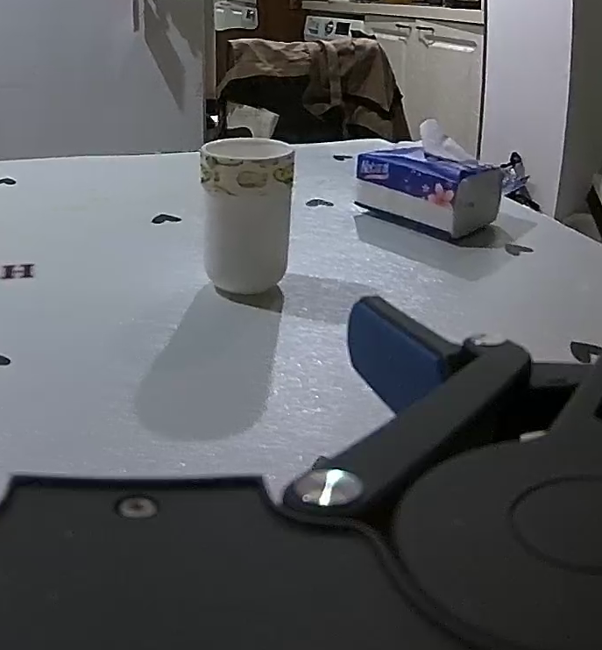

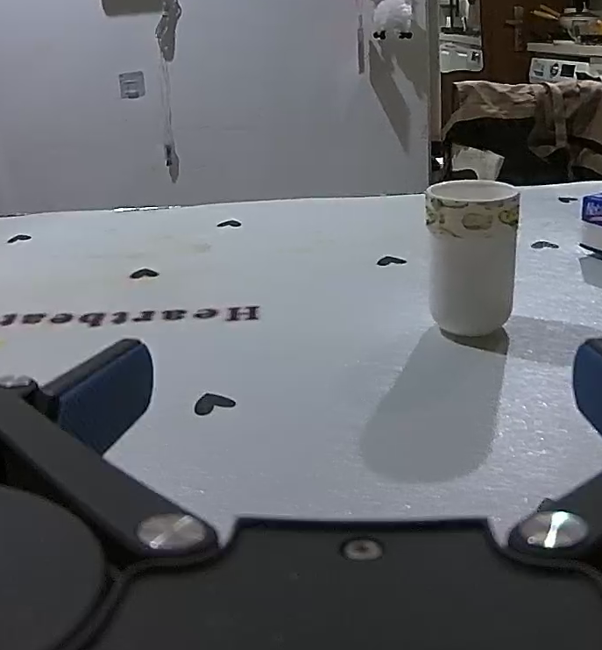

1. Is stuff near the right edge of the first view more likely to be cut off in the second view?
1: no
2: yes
2
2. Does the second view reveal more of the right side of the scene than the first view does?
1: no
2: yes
1
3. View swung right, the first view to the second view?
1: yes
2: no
2
